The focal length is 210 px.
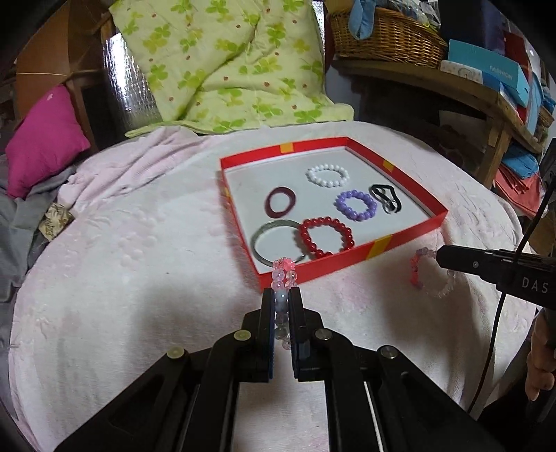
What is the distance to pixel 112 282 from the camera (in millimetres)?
210

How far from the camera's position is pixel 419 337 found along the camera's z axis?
146 mm

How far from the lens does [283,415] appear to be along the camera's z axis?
0.120 metres

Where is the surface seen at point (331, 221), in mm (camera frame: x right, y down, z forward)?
(62, -20, 242)

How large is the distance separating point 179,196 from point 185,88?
24.03 inches

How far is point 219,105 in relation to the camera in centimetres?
66.1

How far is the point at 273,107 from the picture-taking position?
0.674 metres

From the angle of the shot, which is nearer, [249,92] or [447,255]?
[447,255]

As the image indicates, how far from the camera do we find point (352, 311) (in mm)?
174

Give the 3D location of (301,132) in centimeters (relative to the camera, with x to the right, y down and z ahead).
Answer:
(6.3, -28.5, 52.4)

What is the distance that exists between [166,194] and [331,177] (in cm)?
28.8

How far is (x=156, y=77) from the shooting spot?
22.44 inches

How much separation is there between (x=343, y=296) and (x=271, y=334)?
0.393 ft

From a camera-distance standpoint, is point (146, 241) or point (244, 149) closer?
point (146, 241)

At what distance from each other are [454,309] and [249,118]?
72.1 centimetres

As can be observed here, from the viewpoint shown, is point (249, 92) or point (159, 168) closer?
point (159, 168)

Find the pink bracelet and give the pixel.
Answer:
(284,275)

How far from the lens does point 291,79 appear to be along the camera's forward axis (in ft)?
2.219
